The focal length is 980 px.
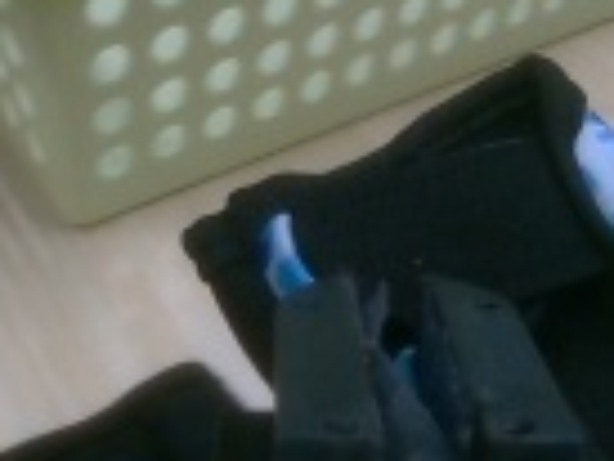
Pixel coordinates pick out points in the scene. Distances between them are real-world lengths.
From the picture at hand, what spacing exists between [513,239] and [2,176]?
176mm

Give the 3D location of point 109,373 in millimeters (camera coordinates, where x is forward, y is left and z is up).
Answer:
(227, 46, -34)

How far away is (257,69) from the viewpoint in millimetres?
248

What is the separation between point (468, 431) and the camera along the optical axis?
78 millimetres

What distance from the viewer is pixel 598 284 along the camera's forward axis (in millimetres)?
129

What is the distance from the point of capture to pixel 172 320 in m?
0.239

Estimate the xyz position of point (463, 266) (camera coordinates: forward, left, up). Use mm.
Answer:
(126, -20, -5)

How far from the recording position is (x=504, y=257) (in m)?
0.128

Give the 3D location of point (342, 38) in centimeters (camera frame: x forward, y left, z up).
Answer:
(25.8, -0.9, 5.0)

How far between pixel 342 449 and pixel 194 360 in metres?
0.160

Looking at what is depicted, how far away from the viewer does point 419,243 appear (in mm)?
126

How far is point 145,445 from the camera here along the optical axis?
0.664 ft

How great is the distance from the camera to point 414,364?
9.9 centimetres

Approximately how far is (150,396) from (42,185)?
74 millimetres

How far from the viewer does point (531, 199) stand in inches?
5.12
